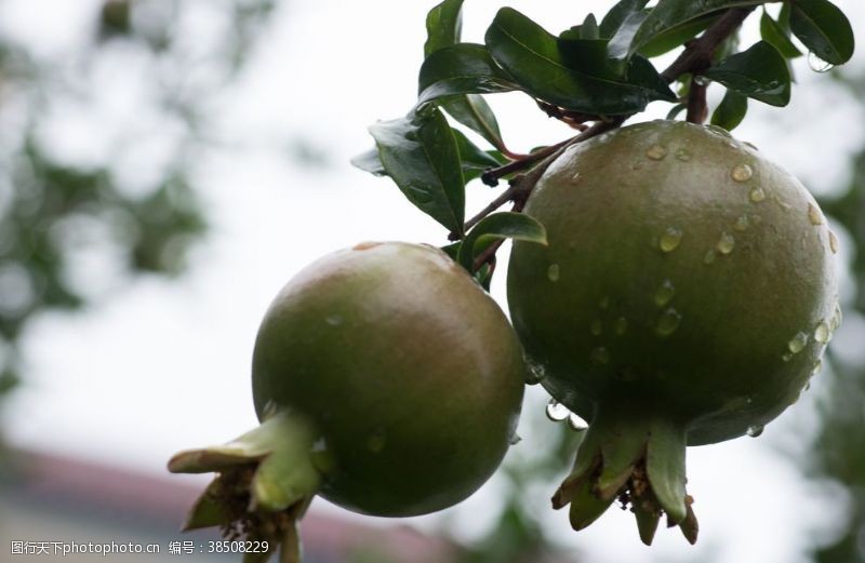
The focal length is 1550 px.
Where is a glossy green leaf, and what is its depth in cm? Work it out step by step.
Position in the image: (558, 75)
Opposite edges: (487, 34), (668, 98)
Span in the image = sqrt((668 - 487)^2 + (98 - 34)^2) = 192 px
True span: about 4.3 cm
Depth = focal length * true span / span in the image = 1550 * 4.3 / 192 = 34.7 cm
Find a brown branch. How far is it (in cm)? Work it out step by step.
Position in the image: (545, 156)
Opposite edges: (465, 227), (755, 7)
Span in the image = sqrt((755 - 465)^2 + (227 - 7)^2) = 364 px
True span: about 8.6 cm
Depth = focal length * true span / span in the image = 1550 * 8.6 / 364 = 36.6 cm
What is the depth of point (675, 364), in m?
0.314
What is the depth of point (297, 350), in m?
0.311
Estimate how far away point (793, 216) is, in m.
0.321
